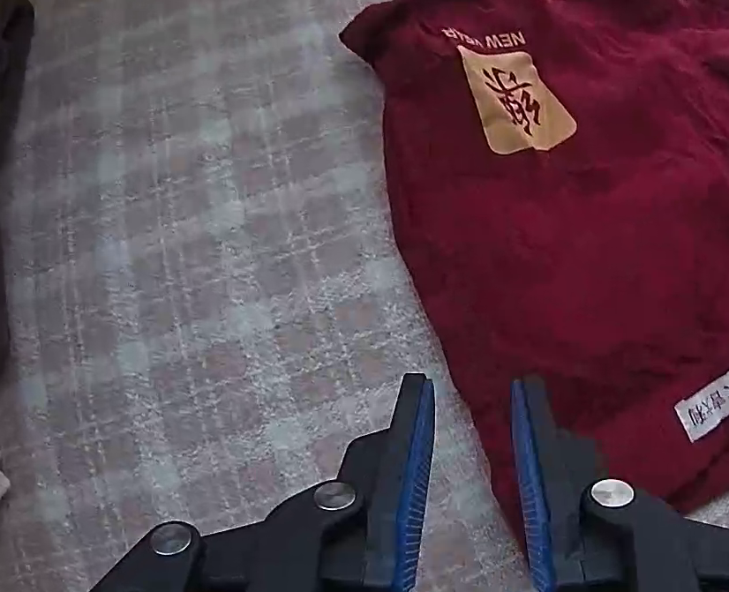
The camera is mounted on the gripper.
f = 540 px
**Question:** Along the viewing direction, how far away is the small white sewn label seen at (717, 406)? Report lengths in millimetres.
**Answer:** Roughly 148mm.

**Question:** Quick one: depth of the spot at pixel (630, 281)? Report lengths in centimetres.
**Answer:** Roughly 16.2cm.

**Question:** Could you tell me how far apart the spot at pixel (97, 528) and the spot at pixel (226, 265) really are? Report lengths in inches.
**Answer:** Roughly 3.8in.

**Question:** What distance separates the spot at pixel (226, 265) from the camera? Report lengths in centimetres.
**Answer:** Roughly 17.4cm.

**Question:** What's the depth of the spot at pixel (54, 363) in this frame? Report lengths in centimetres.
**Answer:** Roughly 16.3cm.

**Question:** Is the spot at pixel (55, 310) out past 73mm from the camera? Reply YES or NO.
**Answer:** YES.

